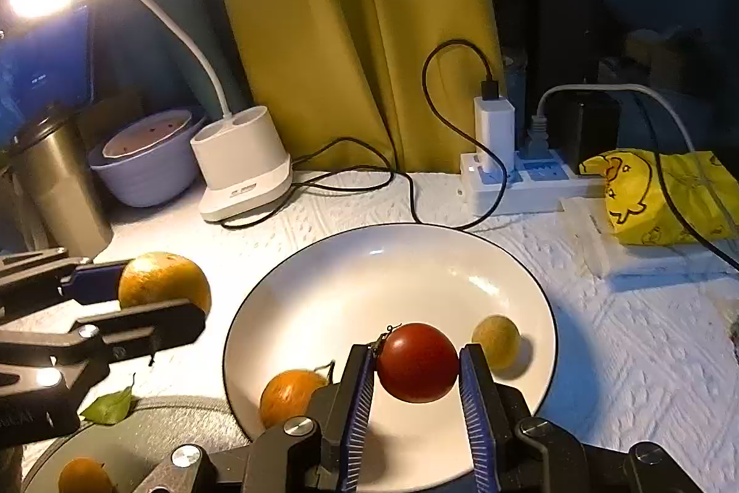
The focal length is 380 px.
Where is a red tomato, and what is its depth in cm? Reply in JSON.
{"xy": [418, 359], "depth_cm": 11.6}
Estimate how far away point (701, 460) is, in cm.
13.3
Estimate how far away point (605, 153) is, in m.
0.26
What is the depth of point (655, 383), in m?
0.17
